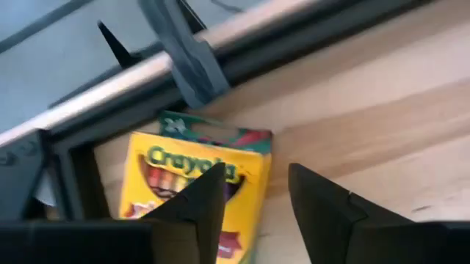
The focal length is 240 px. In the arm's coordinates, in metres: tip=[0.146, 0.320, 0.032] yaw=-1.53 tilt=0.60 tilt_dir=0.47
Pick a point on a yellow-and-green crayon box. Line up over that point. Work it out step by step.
Yellow-and-green crayon box: pixel (245, 203)
Where the gripper would land: (260, 175)
Error right in the image ~ -0.008 m
Error up in the image ~ -0.014 m
Image right, in the arm's axes = (cos(yaw), sin(yaw)) = (cos(-1.53), sin(-1.53)) = (0.041, -0.999)
Image up, in the arm's axes = (-sin(yaw), cos(yaw)) = (0.999, 0.041)
Move = error right * image right + error up * image up = -0.008 * (0.041, -0.999) + (-0.014) * (0.999, 0.041) = (-0.014, 0.007) m
Target = tip + move = (0.146, 0.320) + (-0.014, 0.007) = (0.132, 0.327) m
Length of the move = sqrt((-0.014)**2 + 0.007**2) = 0.016 m
Lined up already (within 0.02 m)? 0.016 < 0.02, so yes
